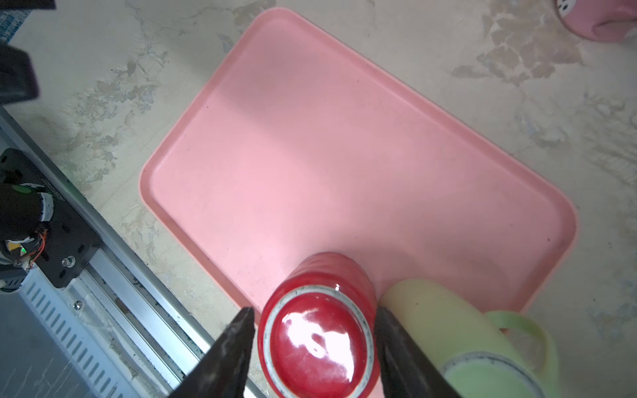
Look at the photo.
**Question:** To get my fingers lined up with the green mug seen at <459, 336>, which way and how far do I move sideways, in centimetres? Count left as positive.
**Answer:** -8.0

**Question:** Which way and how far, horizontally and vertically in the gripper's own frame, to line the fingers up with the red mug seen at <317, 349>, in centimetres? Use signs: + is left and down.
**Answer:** -0.3, 5.5

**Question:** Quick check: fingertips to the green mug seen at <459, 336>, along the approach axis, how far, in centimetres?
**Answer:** 1.4

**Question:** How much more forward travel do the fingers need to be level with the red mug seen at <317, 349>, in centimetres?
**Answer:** 2.3

